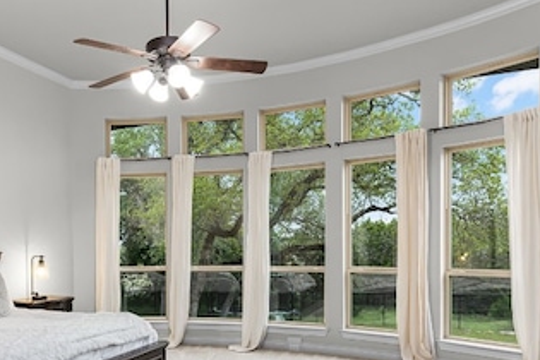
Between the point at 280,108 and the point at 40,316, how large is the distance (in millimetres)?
3744

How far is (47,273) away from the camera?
222 inches

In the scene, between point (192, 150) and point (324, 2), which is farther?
point (192, 150)

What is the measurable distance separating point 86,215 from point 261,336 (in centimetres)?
268

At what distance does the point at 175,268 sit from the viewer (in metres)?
6.21

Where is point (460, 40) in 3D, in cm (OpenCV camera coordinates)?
(177, -131, 558)

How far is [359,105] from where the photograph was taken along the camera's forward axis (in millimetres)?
6269

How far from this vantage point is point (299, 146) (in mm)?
6406

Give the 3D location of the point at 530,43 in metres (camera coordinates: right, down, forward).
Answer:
(2.22, -1.15, 5.17)

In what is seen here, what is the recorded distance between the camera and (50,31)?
508 centimetres

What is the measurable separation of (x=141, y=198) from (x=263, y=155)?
5.49ft

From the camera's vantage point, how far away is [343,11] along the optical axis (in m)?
5.12

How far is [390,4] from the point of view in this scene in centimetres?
506

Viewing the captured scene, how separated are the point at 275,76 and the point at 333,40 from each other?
0.94 metres

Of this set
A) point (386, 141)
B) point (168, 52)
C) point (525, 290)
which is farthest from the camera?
point (386, 141)

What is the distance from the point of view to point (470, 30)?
5.53m

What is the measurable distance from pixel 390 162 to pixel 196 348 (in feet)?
10.1

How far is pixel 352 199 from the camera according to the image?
6.16 metres

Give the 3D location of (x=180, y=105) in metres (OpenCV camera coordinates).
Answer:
(-1.15, -0.93, 6.62)

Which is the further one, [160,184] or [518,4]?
[160,184]

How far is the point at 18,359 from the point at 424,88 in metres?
4.67

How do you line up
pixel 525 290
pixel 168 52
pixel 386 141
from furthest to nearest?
1. pixel 386 141
2. pixel 525 290
3. pixel 168 52

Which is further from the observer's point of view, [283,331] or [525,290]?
[283,331]
